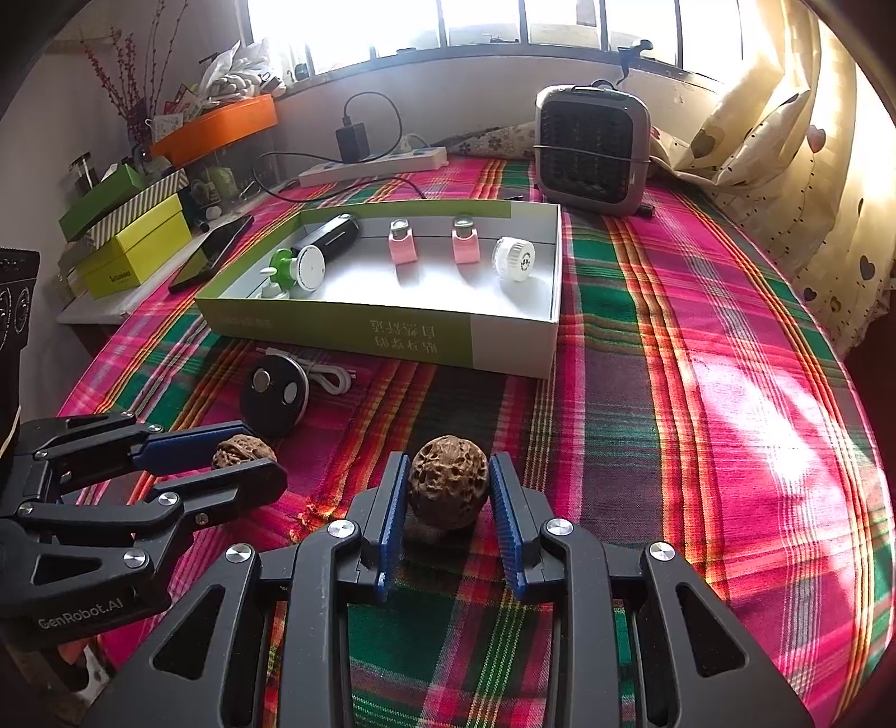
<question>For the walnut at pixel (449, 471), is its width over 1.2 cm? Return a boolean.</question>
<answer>True</answer>
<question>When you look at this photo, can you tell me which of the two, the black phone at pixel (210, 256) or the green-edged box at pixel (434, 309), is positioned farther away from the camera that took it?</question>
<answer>The black phone</answer>
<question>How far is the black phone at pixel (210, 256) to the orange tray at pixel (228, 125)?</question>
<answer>Around 32.4 cm</answer>
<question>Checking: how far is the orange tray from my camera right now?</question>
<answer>Around 39.5 cm</answer>
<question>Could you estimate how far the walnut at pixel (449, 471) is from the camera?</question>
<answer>Around 10.2 cm</answer>
